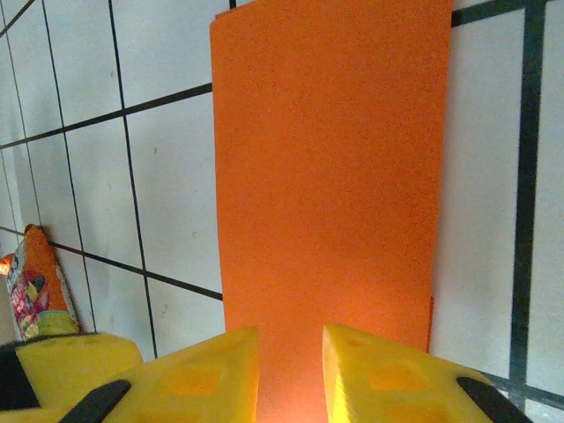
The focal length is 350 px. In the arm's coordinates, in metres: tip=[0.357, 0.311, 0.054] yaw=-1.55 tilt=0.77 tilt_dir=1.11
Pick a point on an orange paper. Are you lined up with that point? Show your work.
Orange paper: pixel (330, 87)
Where the gripper would land if it went straight down: (361, 300)
Error right in the picture ≈ -0.009 m
Error up in the picture ≈ 0.073 m
Picture right, in the arm's axes = (cos(yaw), sin(yaw)) = (cos(-1.55), sin(-1.55)) = (0.021, -1.000)
Picture up, in the arm's axes = (-sin(yaw), cos(yaw)) = (1.000, 0.021)
Move = error right * picture right + error up * picture up = -0.009 * (0.021, -1.000) + 0.073 * (1.000, 0.021) = (0.073, 0.011) m
New position = tip + move = (0.357, 0.311) + (0.073, 0.011) = (0.430, 0.322) m
Distance to move = sqrt(0.073^2 + 0.011^2) = 0.074 m
Lined up (within 0.02 m)? 0.074 >= 0.02, so no
